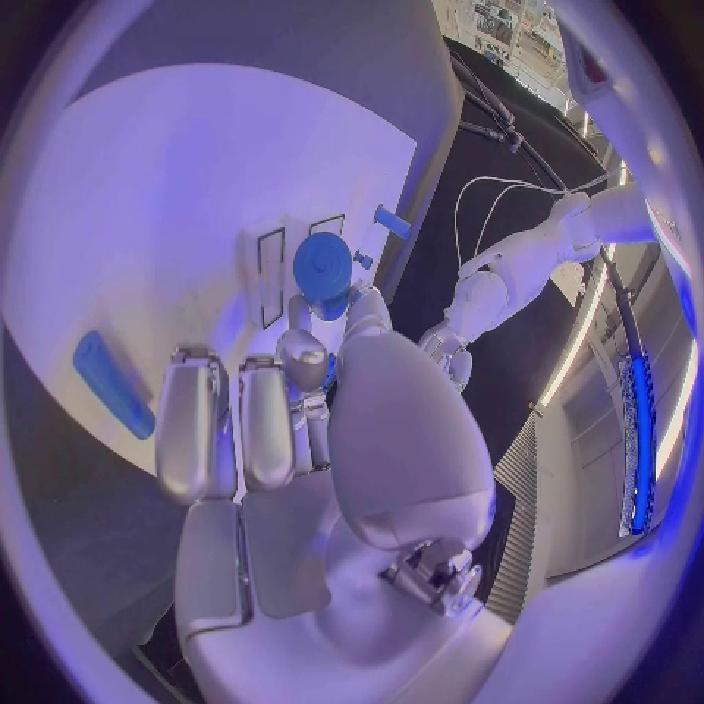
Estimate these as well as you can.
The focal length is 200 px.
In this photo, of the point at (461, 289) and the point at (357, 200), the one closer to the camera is the point at (357, 200).
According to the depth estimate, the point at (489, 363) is 84.9 cm from the camera.
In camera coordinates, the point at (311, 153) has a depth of 9.7 cm.
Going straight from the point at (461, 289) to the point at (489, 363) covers 75.6 cm.
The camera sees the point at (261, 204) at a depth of 8.9 cm.
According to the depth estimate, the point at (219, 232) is 7.6 cm from the camera.
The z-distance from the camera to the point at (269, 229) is 9.4 cm.
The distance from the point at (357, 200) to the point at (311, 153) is 7.9 cm.
